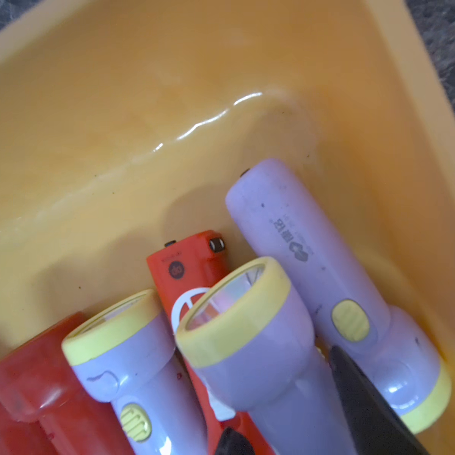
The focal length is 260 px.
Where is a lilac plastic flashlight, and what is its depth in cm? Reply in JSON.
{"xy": [286, 228], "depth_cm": 10.5}
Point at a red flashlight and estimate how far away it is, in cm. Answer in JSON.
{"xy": [33, 383], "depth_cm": 12.1}
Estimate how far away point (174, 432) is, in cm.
11.6
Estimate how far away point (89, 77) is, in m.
0.092
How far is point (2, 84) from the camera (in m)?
0.077
